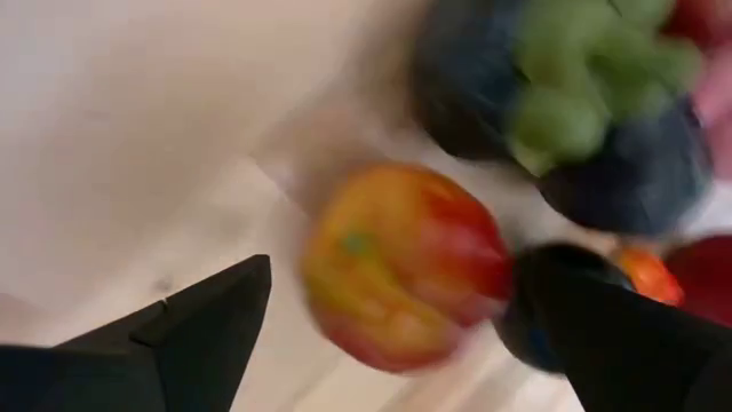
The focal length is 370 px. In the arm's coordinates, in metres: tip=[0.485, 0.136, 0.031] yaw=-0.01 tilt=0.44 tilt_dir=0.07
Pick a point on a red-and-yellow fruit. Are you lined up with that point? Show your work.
Red-and-yellow fruit: pixel (399, 269)
Spot straight below the gripper: (402, 271)
Gap right in the image ≈ -0.004 m
Gap up in the image ≈ 0.005 m
Image right, in the arm's axes = (cos(yaw), sin(yaw)) = (cos(-0.01), sin(-0.01)) = (1.000, -0.010)
Image up, in the arm's axes = (-sin(yaw), cos(yaw)) = (0.010, 1.000)
Move = gap right · image right + gap up · image up = -0.004 · (1.000, -0.010) + 0.005 · (0.010, 1.000) = (-0.004, 0.005) m
Goal = tip + move = (0.485, 0.136) + (-0.004, 0.005) = (0.481, 0.141) m
Length of the move = √((-0.004)² + 0.005²) = 0.006 m
Lined up (within 0.02 m)? 0.006 < 0.02, so yes
